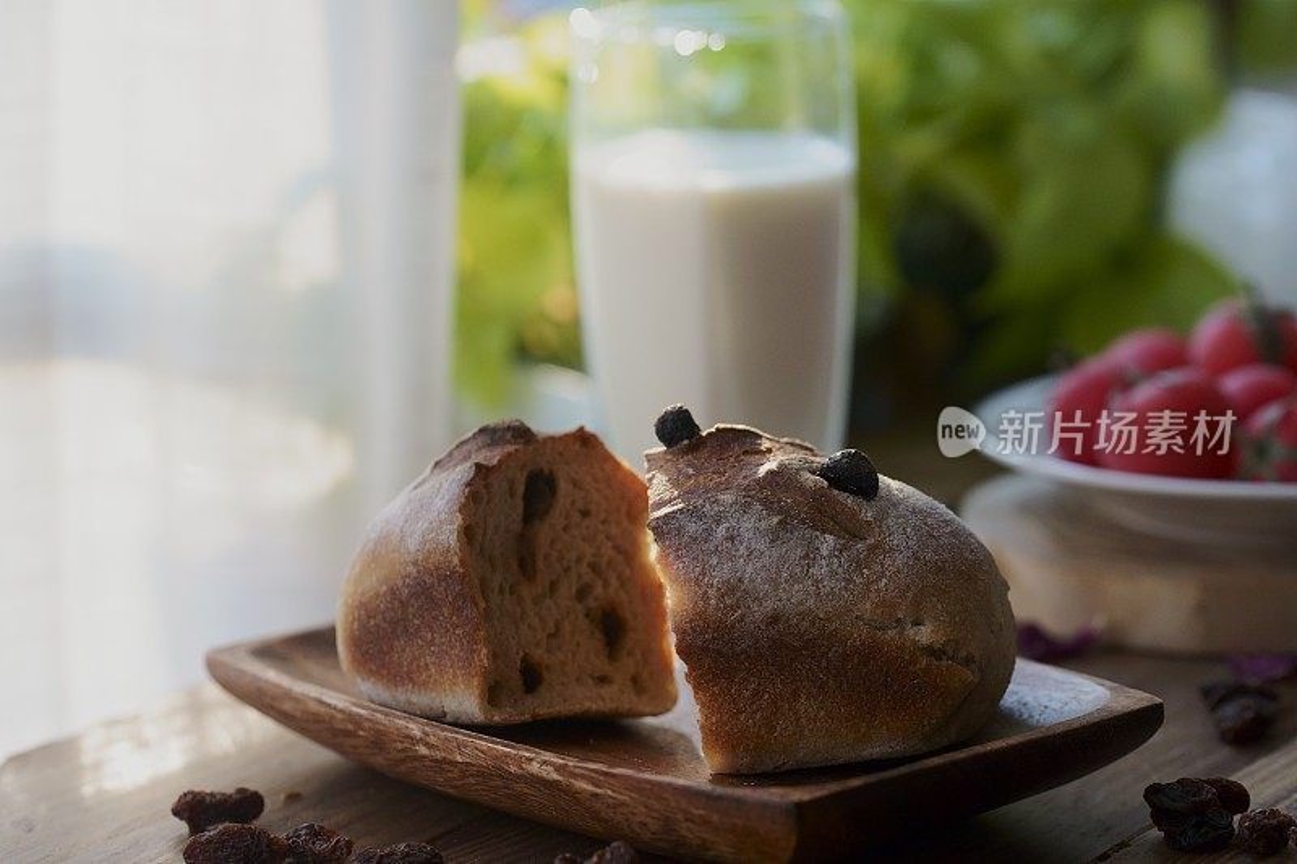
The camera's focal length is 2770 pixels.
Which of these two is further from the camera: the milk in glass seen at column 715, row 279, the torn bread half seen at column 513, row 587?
milk in glass
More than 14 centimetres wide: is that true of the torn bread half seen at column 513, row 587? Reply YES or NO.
NO
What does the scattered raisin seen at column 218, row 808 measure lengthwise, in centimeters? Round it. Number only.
2
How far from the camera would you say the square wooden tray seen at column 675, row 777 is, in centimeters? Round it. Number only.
59
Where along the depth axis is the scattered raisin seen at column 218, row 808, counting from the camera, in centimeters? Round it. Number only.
64
